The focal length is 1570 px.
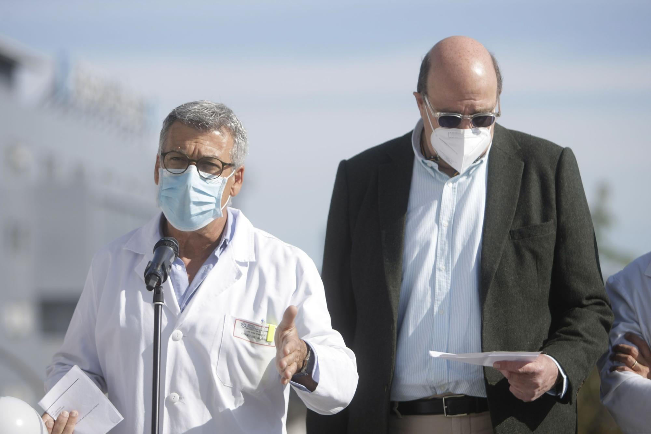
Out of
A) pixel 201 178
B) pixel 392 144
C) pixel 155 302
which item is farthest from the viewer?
pixel 392 144

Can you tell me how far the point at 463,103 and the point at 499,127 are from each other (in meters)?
0.73

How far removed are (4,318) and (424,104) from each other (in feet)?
229

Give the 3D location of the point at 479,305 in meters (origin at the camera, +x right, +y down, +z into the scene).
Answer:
(0.67, 0.39, 6.84)

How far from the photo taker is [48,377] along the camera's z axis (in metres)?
6.40

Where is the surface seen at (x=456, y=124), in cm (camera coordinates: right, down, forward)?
(58, -41, 701)

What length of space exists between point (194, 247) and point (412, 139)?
1476 mm

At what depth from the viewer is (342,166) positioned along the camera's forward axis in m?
8.00

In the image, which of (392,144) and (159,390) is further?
(392,144)

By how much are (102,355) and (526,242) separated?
1.96 m

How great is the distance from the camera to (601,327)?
270 inches

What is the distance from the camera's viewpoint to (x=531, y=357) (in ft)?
19.5

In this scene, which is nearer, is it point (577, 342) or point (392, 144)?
point (577, 342)

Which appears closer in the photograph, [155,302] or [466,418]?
[155,302]

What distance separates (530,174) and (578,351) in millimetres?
1029

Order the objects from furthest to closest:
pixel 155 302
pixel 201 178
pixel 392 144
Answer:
pixel 392 144 → pixel 201 178 → pixel 155 302

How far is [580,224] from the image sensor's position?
7023 mm

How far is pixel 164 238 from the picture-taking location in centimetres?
582

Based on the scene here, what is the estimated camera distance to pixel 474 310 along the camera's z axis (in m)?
6.87

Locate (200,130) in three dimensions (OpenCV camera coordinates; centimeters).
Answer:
(-52, -36, 653)

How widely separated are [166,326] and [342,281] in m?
1.50

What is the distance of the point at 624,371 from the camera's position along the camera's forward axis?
7.12 meters

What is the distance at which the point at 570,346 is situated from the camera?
6594 millimetres
